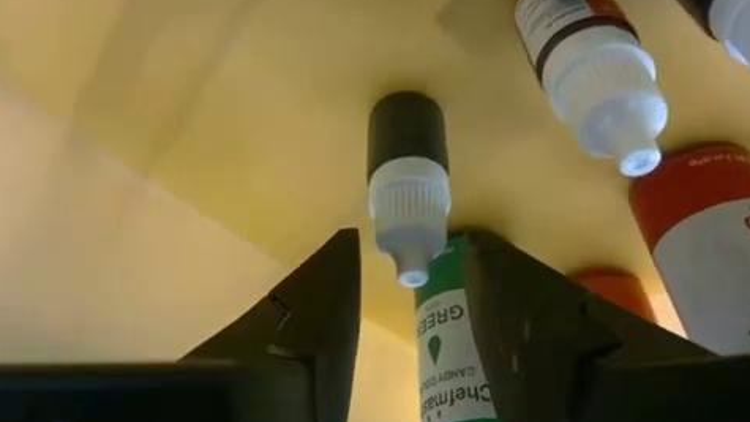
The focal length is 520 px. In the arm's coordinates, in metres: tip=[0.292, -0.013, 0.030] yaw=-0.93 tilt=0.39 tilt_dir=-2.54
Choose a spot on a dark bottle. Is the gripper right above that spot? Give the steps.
Dark bottle: pixel (405, 180)
Going straight down, the gripper lands at: (422, 256)
Error right in the image ≈ -0.004 m
Error up in the image ≈ 0.015 m
Image right, in the arm's axes = (cos(yaw), sin(yaw)) = (cos(-0.93), sin(-0.93)) = (0.598, -0.802)
Image up, in the arm's axes = (-sin(yaw), cos(yaw)) = (0.802, 0.598)
Move = error right × image right + error up × image up = -0.004 × (0.598, -0.802) + 0.015 × (0.802, 0.598) = (0.010, 0.012) m
Target = tip + move = (0.292, -0.013) + (0.010, 0.012) = (0.302, -0.001) m
Distance to move = √(0.010² + 0.012²) = 0.016 m
Lined up (within 0.02 m)? 0.016 < 0.02, so yes
